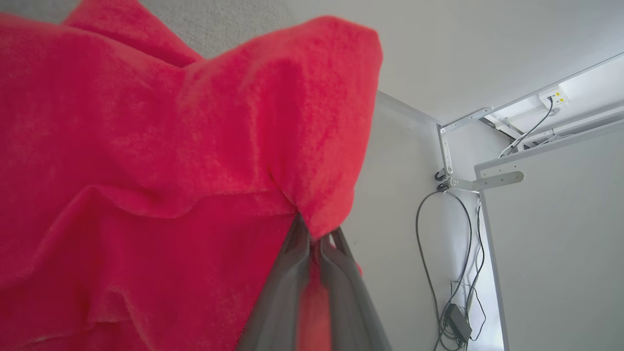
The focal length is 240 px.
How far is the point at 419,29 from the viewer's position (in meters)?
0.597

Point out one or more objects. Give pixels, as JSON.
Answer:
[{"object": "red garment", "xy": [146, 171]}]
